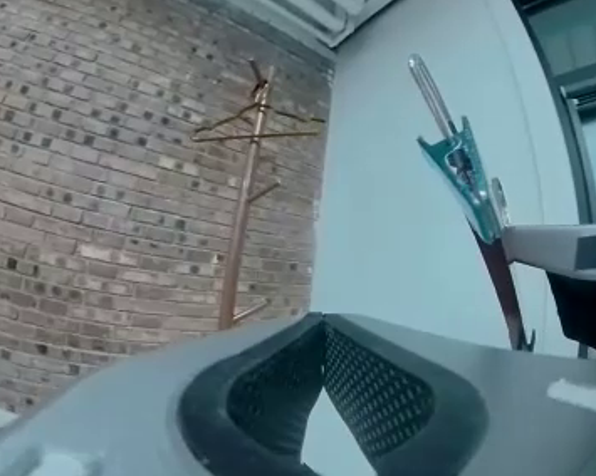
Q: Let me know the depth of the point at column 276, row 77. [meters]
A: ~1.22 metres.
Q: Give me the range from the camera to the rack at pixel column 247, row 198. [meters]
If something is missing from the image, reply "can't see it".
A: ~0.58 metres.
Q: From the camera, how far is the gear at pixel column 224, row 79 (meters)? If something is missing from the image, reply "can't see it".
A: can't see it
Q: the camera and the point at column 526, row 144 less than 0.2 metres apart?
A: No.
